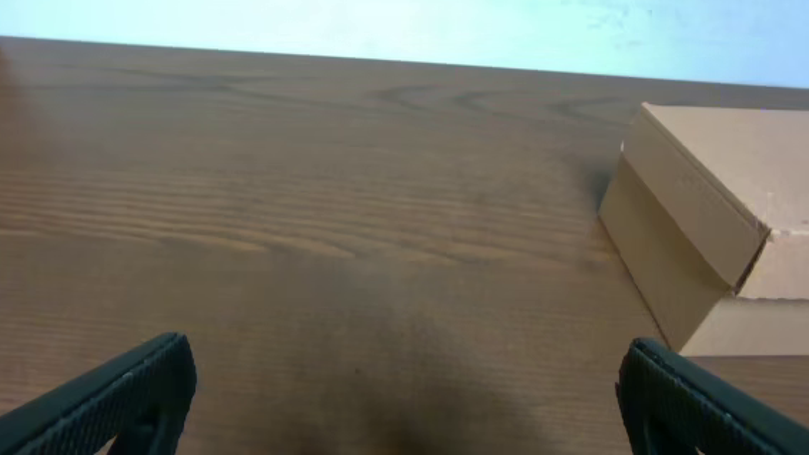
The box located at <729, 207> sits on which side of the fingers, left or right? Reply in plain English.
Horizontally, the box located at <729, 207> is offset from the gripper to the right.
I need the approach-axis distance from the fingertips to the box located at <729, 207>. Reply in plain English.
Measured along the approach axis, the fingertips are short of the box located at <729, 207> by 13.3 cm.
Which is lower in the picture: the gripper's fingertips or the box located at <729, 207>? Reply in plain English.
In the picture, the gripper's fingertips appear lower than the box located at <729, 207>.
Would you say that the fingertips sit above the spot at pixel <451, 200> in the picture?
No.
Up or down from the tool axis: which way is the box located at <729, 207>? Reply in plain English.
For pointing at the box located at <729, 207>, the required vertical shift in the gripper's frame is down.
